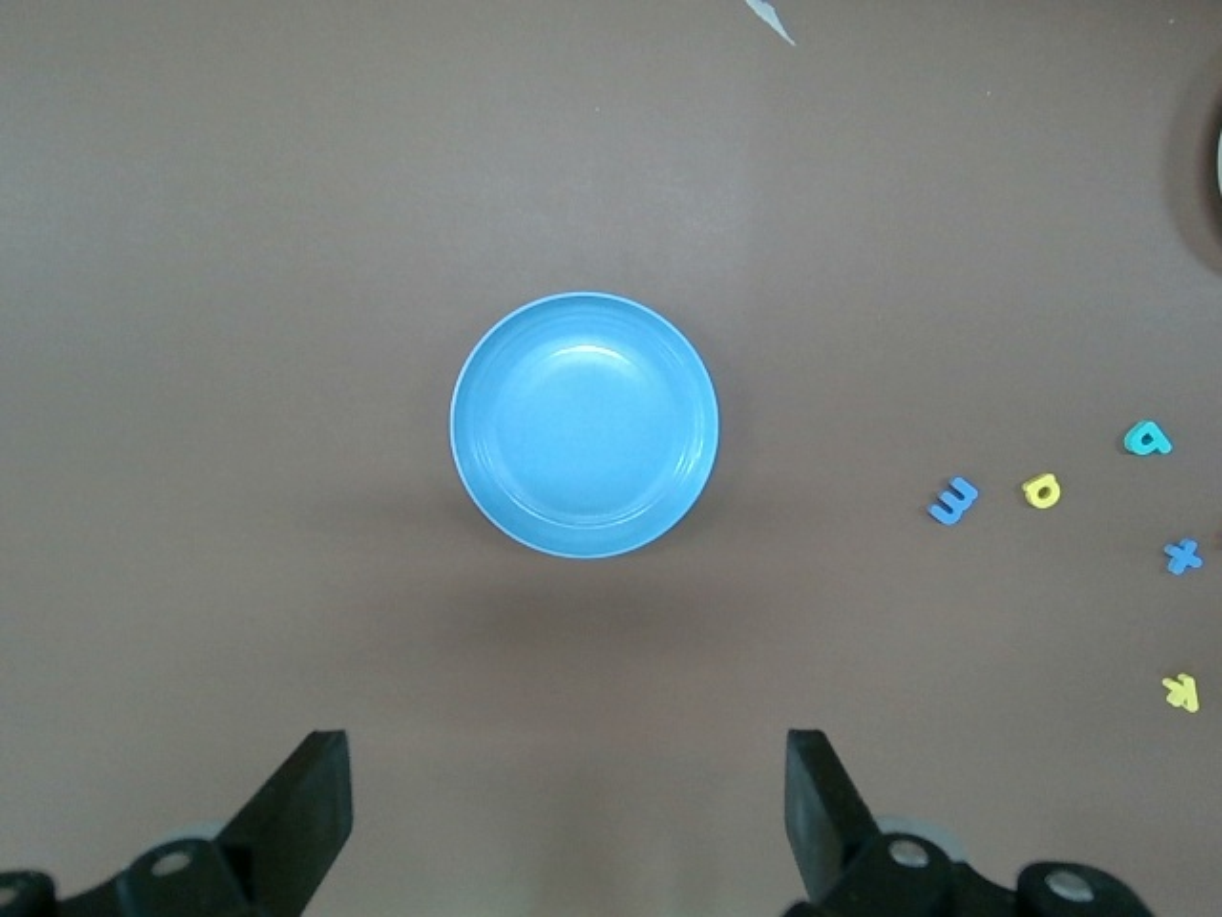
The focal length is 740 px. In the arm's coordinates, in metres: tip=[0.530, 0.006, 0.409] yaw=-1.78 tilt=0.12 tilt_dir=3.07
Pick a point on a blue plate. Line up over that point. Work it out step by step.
Blue plate: pixel (583, 425)
Spot straight below the gripper: (594, 438)
Gap right in the picture ≈ -0.008 m
Gap up in the picture ≈ 0.010 m
Picture right, in the arm's axes = (cos(yaw), sin(yaw)) = (cos(-1.78), sin(-1.78)) = (-0.208, -0.978)
Picture up, in the arm's axes = (-sin(yaw), cos(yaw)) = (0.978, -0.208)
Move = gap right · picture right + gap up · picture up = -0.008 · (-0.208, -0.978) + 0.010 · (0.978, -0.208) = (0.011, 0.006) m
Goal = tip + move = (0.530, 0.006) + (0.011, 0.006) = (0.541, 0.012) m
Length of the move = √(0.011² + 0.006²) = 0.013 m
Lined up already (within 0.02 m)? 0.013 < 0.02, so yes
